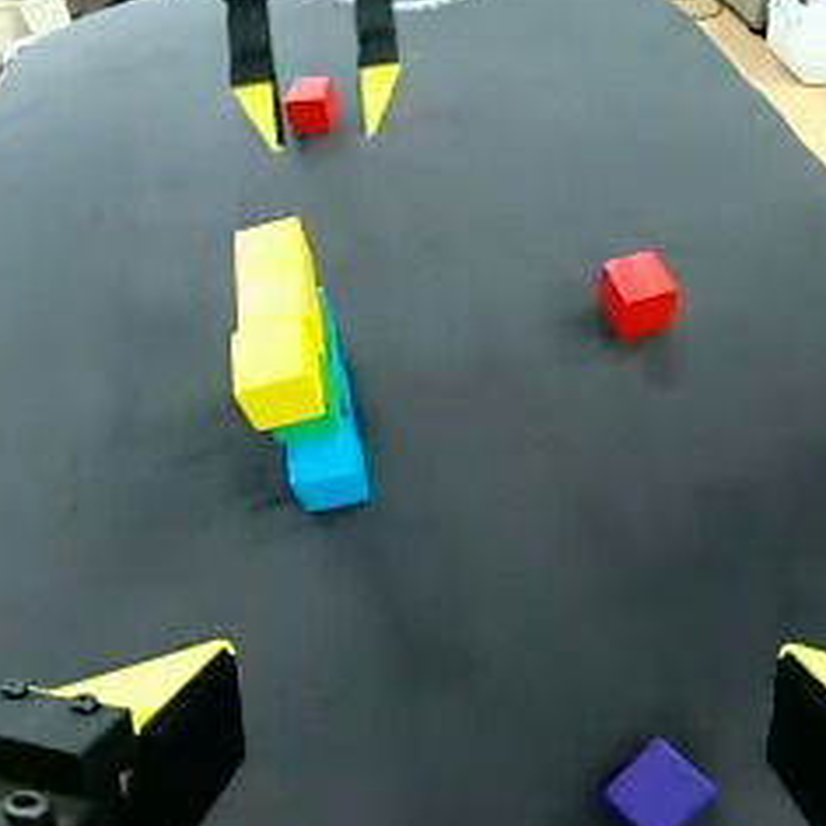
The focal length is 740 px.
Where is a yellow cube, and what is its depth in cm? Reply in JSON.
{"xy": [278, 351], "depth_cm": 27.8}
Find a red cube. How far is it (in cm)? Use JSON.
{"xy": [635, 281], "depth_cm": 36.8}
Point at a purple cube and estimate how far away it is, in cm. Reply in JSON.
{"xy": [659, 792], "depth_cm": 23.4}
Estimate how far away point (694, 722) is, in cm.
27.5
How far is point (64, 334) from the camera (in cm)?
40.9
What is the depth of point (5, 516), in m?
0.34
